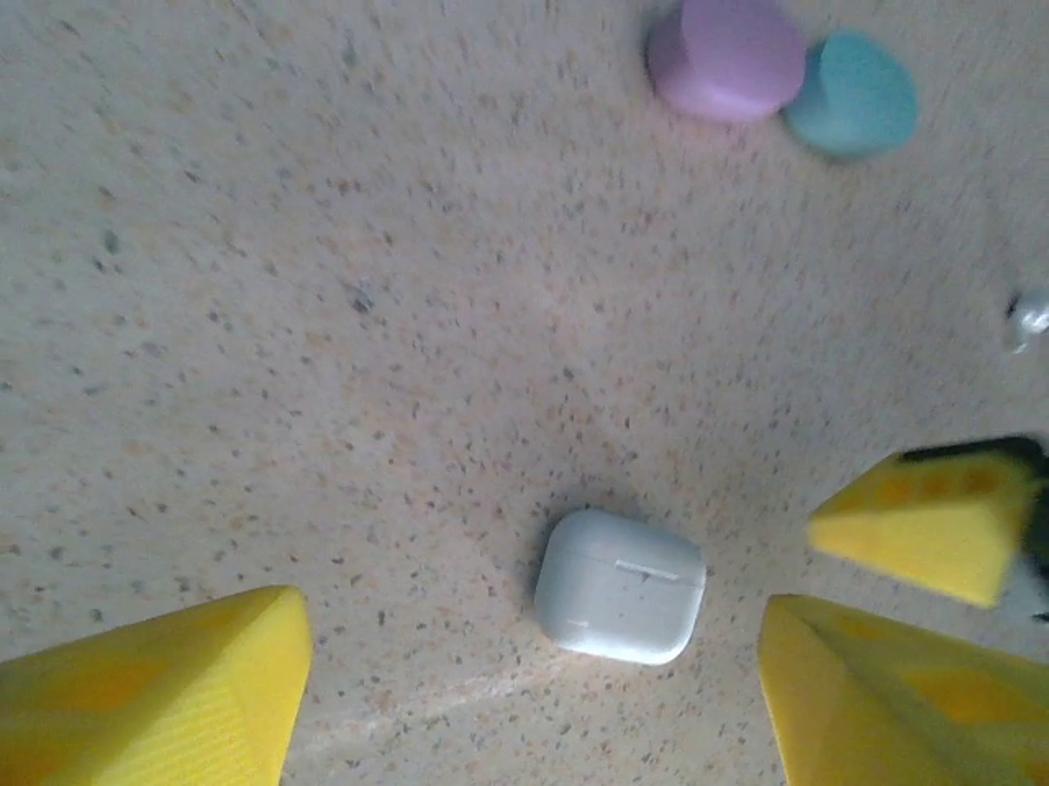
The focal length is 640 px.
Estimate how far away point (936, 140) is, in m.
0.311
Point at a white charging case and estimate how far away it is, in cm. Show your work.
Pixel: (620, 585)
Endpoints: (603, 655), (636, 522)
Apparent size = sqrt((636 - 603)**2 + (655 - 522)**2) = 137 px
Physical size ~ 4.3 cm
Depth = focal length * physical size / apparent size = 640 * 4.3 / 137 = 20.1 cm
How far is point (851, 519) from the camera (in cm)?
20.2
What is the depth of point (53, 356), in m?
0.154
